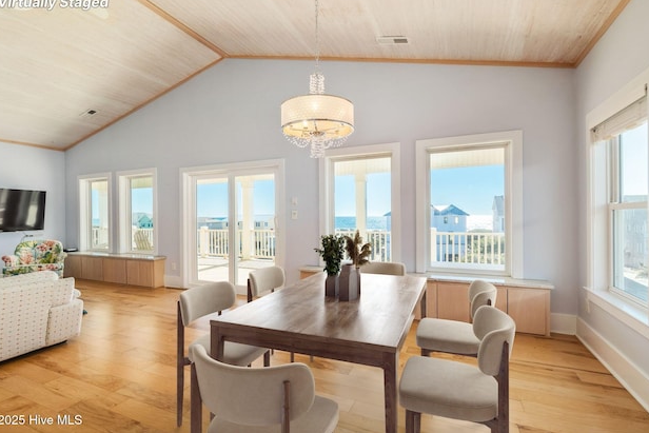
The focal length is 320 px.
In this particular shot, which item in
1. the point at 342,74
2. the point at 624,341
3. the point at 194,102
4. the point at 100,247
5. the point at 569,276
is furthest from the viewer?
the point at 100,247

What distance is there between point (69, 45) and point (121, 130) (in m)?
2.15

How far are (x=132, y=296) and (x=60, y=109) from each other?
3.44 meters

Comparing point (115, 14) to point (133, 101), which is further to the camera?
point (133, 101)

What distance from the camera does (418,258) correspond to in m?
3.82

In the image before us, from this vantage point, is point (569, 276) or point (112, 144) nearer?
point (569, 276)

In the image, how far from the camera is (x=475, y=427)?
1874 mm

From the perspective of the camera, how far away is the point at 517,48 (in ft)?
10.1

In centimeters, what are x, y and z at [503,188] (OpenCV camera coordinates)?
(204, -32, 361)

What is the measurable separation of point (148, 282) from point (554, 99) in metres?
6.26

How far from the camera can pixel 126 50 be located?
14.1ft

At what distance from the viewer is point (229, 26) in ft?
12.5

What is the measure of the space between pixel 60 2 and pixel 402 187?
4283mm

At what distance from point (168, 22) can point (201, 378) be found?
171 inches

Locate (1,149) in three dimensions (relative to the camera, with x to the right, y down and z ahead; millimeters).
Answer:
(-6003, -1254, 5855)

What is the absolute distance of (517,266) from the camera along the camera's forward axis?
3.42 metres

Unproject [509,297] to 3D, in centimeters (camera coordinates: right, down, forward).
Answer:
(189, 83, 323)

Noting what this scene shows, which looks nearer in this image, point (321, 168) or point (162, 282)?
point (321, 168)

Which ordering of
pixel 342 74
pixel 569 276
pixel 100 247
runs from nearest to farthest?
pixel 569 276 < pixel 342 74 < pixel 100 247

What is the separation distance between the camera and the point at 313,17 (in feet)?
10.4

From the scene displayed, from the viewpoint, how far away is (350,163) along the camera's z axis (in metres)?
4.31

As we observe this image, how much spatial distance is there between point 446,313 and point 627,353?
145cm

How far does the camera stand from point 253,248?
16.5 feet
